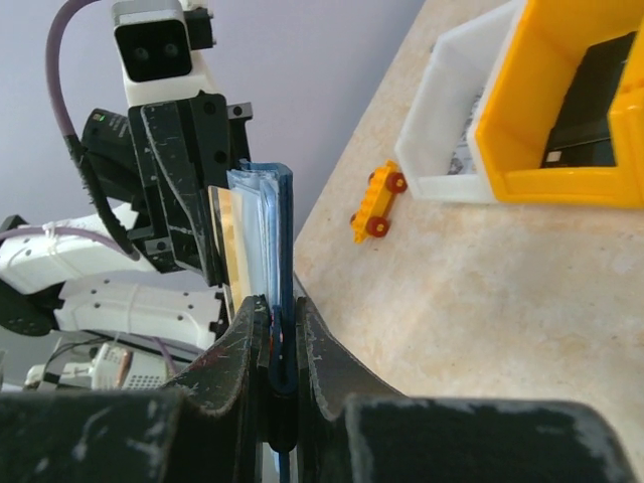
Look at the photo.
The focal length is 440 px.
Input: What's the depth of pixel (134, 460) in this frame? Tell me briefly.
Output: In camera coordinates, pixel (134, 460) has a depth of 3.0 cm.
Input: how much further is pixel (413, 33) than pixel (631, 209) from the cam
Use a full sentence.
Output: Compared with pixel (631, 209), pixel (413, 33) is farther from the lens by 40.8 cm.
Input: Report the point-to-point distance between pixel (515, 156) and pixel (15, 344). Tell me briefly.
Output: The straight-line distance between pixel (515, 156) and pixel (15, 344) is 88.9 cm.
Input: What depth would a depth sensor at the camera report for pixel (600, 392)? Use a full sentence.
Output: From the viewpoint of this photo, pixel (600, 392) is 29.8 cm away.
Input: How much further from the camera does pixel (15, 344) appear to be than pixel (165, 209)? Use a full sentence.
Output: Along the optical axis, pixel (15, 344) lies beyond pixel (165, 209) by 51.2 cm.
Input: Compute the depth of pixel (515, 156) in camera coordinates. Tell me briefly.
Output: The distance between the lens and pixel (515, 156) is 38.9 cm.
